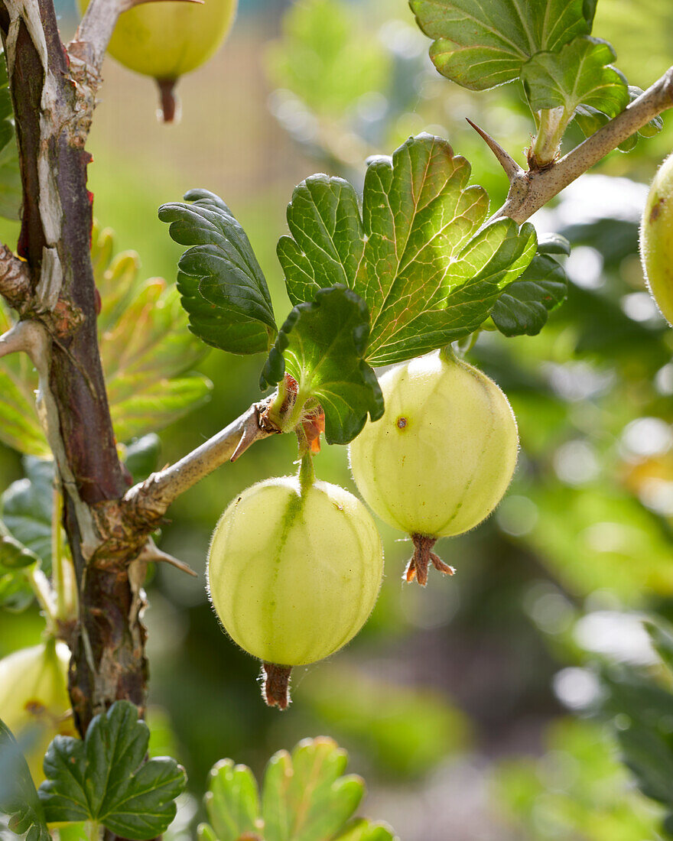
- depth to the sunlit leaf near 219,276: 13.8 cm
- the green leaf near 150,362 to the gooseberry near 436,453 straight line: 6.9 cm
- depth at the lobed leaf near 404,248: 13.7 cm
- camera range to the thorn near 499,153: 14.1 cm
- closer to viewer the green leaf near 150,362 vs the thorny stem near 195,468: the thorny stem
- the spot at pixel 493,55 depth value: 14.2 cm
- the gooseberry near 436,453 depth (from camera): 13.9 cm
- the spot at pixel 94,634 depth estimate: 16.0 cm
